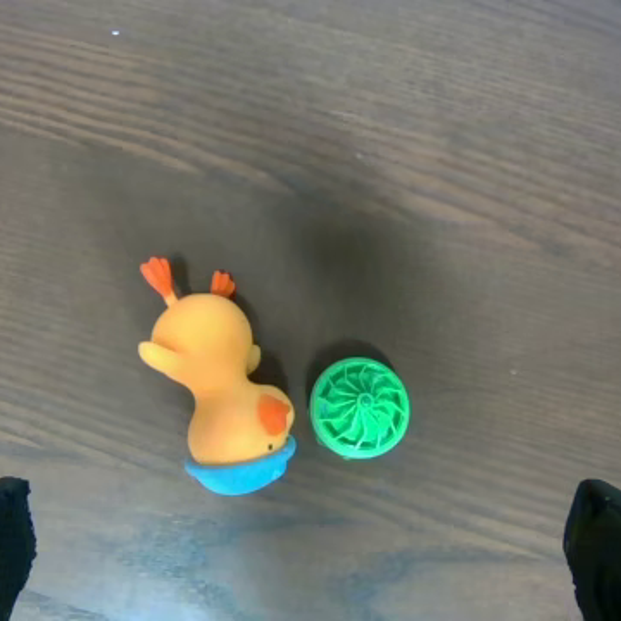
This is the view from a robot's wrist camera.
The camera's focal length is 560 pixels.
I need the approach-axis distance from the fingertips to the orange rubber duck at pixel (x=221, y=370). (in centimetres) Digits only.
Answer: 16
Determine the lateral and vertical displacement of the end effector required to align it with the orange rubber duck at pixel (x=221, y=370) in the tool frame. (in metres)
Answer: left 0.03; down 0.07
